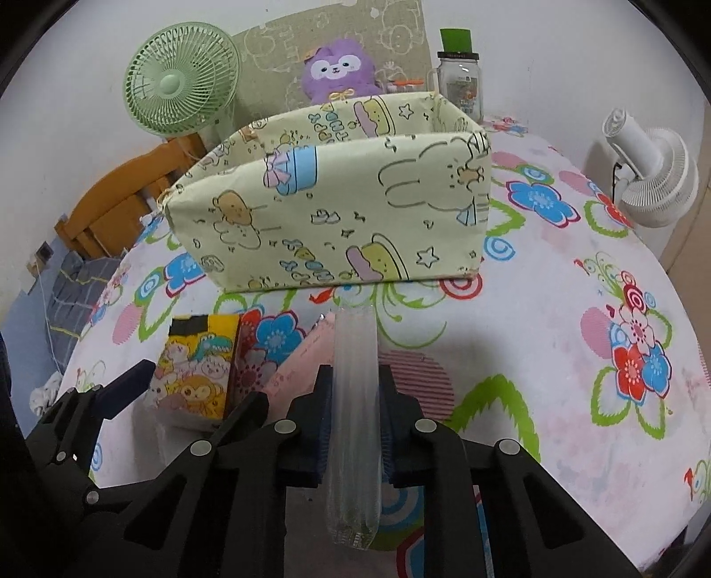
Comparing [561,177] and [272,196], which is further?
[561,177]

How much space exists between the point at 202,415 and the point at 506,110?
2.339 ft

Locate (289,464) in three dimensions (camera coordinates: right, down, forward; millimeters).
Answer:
(-18, 44, 65)

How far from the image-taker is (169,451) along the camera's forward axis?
0.114m

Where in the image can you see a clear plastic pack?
(355, 399)

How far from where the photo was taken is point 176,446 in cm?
11.6

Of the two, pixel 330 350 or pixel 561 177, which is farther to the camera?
pixel 561 177

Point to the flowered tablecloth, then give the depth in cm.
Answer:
[555,355], 12.5 cm

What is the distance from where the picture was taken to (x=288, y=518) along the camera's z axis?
4.04 inches

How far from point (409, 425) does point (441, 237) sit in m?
0.102

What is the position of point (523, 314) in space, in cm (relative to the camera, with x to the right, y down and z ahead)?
(10.5, 0.6, 14.6)

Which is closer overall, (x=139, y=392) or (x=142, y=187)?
(x=139, y=392)

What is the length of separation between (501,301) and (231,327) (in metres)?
0.170

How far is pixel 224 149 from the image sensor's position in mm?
189

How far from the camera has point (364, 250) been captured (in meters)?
0.155

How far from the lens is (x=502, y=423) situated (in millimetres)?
112

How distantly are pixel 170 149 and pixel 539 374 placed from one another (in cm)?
78.5

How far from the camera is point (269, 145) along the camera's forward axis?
23.6 centimetres

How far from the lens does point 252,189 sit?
0.121 meters

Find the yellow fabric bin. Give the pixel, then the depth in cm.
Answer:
(338, 214), 13.4 cm
